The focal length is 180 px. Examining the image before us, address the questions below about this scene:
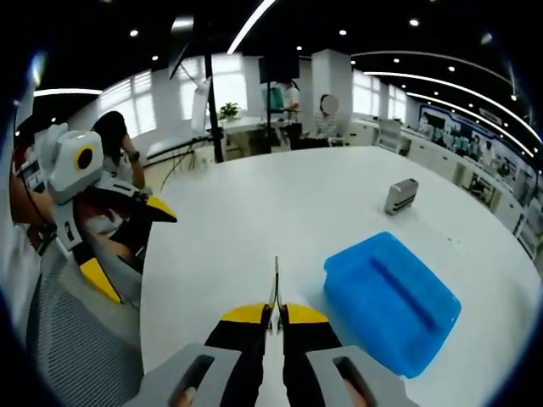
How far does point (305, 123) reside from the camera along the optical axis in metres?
2.34

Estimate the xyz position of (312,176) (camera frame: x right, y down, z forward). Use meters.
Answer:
(0.114, -0.118, 0.508)

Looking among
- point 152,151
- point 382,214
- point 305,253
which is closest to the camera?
point 305,253

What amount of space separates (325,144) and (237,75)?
10.123 feet

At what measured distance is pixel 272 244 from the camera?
0.29 metres

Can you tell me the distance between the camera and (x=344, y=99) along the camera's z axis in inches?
129.14

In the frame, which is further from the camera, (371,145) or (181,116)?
(181,116)

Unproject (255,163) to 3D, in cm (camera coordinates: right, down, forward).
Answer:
(-6.4, -19.3, 62.2)

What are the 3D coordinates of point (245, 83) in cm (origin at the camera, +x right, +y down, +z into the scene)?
(-67.0, -318.5, 337.3)

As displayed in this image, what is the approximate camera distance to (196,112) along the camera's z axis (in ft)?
2.25

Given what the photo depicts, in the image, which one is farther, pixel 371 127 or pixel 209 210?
pixel 371 127

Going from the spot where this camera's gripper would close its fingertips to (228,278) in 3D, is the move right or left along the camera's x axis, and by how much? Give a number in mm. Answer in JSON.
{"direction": "left", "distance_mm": 67}

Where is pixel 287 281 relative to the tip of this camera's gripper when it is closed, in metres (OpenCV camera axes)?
(0.014, 0.025, 0.103)

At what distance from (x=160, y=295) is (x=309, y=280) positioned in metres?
0.21

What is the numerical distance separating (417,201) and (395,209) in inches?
6.02

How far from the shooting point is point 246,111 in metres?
3.78

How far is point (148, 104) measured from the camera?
9.012 ft

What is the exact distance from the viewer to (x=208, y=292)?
0.21 metres

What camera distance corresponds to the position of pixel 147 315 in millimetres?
173

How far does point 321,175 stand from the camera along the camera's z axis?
51.9 centimetres

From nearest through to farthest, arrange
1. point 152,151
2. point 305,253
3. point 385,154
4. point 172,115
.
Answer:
point 305,253, point 152,151, point 385,154, point 172,115

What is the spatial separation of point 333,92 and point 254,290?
4.24 m

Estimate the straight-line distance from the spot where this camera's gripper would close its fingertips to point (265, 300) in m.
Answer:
0.09

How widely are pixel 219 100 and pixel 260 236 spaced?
14.124ft

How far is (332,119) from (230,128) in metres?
1.22

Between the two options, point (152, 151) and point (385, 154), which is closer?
point (152, 151)

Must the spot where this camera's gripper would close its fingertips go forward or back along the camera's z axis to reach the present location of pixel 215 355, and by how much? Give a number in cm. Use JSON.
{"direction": "back", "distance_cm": 7.8}
